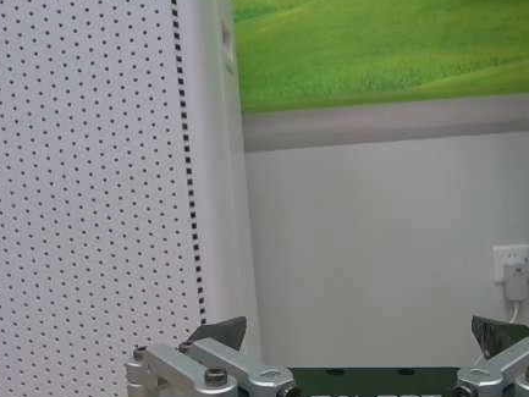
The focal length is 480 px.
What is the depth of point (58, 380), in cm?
61.7
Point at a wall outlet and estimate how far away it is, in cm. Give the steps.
Position in the image: (506, 254)
Edge pixels: (492, 263), (528, 263)
Apparent size = 528 - 492 = 36 px
Real size ~ 7.7 cm
Distance = focal length * real size / apparent size = 480 * 7.7 / 36 = 102.7 cm
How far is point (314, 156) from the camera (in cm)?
106.2
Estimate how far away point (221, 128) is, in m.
0.67
